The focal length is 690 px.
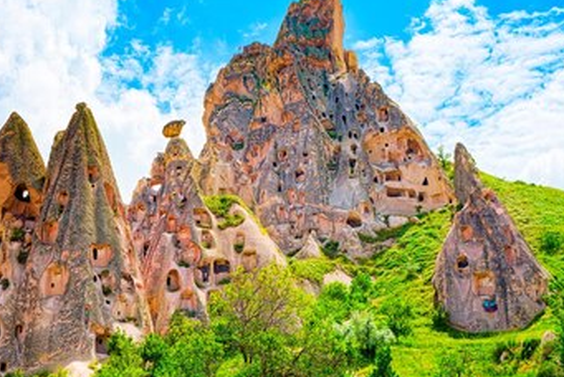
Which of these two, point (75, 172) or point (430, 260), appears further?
point (430, 260)

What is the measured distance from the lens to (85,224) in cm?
4458

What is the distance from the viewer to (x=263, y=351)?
55.2 ft

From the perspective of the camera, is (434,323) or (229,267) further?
(229,267)

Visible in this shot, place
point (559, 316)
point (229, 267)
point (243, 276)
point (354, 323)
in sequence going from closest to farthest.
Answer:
point (243, 276), point (559, 316), point (354, 323), point (229, 267)

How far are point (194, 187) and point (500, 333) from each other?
2686 centimetres

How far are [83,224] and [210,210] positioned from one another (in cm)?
1525

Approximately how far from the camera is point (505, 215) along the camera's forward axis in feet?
161

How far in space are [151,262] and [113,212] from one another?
25.9 ft

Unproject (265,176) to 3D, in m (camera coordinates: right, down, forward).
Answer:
(-1.82, -1.28, 73.47)

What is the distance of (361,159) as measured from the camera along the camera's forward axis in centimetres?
7455

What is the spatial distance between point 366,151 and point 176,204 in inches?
1055

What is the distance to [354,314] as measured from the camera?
129 ft

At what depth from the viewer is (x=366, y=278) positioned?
53.3 meters

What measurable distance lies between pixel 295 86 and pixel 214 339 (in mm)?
63048

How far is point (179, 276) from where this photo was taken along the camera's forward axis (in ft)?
170

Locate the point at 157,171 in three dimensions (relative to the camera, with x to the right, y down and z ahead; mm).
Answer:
(-12901, -1792, 70796)

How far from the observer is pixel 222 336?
17.5 metres

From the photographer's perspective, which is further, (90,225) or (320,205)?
(320,205)

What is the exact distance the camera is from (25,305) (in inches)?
1671

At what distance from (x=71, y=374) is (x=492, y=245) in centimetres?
2854

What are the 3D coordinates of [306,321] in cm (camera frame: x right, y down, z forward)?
(65, 350, 1791)

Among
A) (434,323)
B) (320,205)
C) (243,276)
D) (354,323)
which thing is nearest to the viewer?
(243,276)
